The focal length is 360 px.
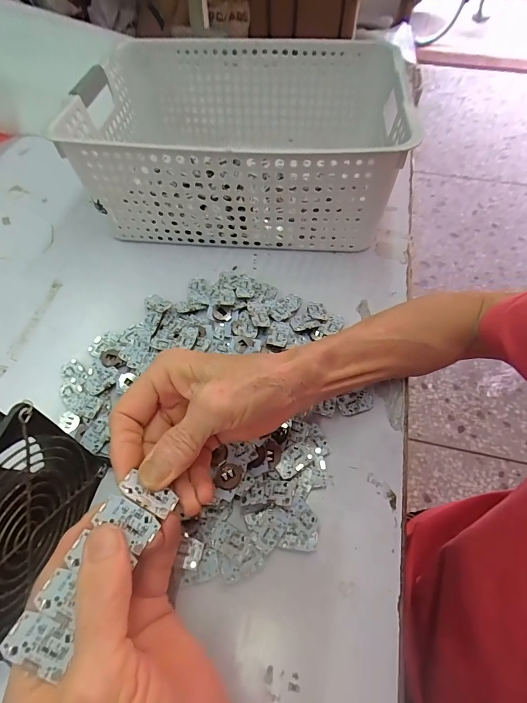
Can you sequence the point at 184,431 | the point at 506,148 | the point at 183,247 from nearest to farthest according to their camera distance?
the point at 184,431, the point at 183,247, the point at 506,148

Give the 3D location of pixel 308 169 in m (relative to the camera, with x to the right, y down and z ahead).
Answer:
(0.040, -0.161, 0.323)

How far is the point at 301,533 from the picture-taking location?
0.833 ft

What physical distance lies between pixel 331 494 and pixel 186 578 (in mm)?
115

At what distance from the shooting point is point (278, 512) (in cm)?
25.7

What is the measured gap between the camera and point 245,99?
0.527m

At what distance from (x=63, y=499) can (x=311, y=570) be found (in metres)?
0.171

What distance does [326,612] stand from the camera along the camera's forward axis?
0.772ft

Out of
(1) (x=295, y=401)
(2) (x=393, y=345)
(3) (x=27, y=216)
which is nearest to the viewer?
(1) (x=295, y=401)

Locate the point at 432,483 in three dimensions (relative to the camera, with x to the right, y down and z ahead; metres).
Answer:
(0.484, 0.378, 1.046)

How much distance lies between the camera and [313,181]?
1.100 feet

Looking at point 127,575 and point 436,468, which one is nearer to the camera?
point 127,575

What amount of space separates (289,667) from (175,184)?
0.391 metres

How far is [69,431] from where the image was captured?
0.301m

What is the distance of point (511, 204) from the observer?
178.9 centimetres

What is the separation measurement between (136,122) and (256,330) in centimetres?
38.3

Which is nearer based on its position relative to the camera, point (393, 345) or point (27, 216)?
point (393, 345)

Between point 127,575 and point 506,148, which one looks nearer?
point 127,575

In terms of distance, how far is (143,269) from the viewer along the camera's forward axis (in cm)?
40.9

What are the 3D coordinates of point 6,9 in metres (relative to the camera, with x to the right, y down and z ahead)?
(-0.427, -0.566, 0.605)

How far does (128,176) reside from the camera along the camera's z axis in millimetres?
354

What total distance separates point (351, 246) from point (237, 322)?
0.171 metres

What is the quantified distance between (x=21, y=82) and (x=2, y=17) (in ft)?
0.304
